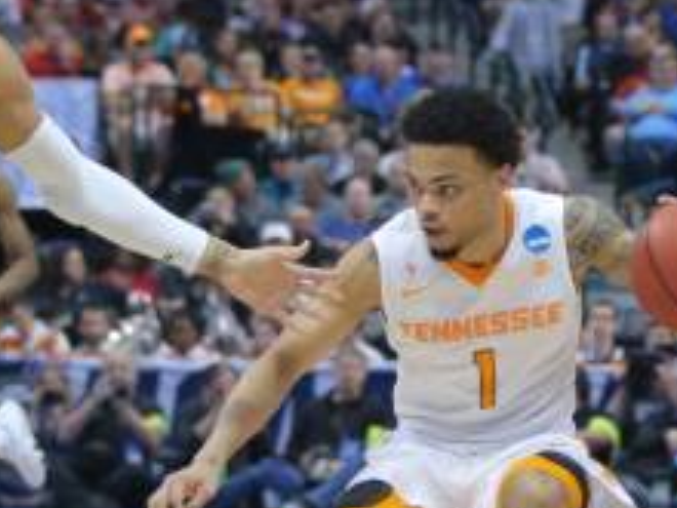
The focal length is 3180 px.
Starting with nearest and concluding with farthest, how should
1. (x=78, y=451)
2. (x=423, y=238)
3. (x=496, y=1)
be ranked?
(x=423, y=238)
(x=78, y=451)
(x=496, y=1)

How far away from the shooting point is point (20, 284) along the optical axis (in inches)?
465

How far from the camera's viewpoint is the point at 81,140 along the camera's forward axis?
21.2m

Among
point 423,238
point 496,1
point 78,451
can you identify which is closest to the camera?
point 423,238

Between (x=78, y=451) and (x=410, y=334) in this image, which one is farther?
(x=78, y=451)

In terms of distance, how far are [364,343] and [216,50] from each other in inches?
214

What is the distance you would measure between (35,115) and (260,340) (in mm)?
12453

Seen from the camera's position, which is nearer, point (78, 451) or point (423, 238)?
point (423, 238)

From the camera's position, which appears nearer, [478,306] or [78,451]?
[478,306]

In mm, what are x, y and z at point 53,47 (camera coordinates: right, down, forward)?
(-2054, -1489, 22956)

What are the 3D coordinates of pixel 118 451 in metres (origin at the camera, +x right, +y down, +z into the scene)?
(-1.32, 1.18, 19.05)

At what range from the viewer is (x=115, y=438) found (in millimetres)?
19052

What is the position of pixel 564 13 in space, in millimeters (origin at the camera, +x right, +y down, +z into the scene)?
(1743, -1850, 24765)

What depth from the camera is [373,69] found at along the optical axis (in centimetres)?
2353

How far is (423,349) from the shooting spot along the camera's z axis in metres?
7.13

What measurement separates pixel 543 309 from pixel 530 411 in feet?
0.76

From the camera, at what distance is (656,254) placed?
7.20 m

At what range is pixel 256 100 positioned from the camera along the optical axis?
22.7m

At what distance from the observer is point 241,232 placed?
20348 mm

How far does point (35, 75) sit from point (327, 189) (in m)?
2.55

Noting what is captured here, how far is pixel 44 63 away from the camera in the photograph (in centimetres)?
2281

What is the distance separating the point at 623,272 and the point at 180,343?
39.5ft

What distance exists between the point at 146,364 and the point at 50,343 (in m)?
0.64
